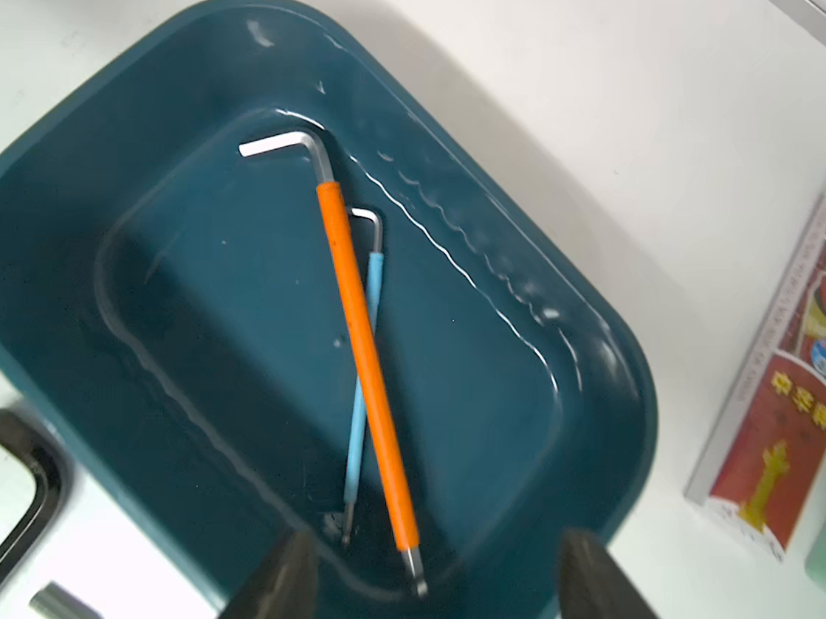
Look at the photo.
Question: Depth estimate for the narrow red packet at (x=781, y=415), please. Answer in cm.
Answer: 25.7 cm.

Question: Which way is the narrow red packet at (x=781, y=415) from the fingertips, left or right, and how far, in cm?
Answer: 18.3 cm to the right.

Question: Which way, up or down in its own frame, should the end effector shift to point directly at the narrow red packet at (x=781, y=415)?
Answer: Down.

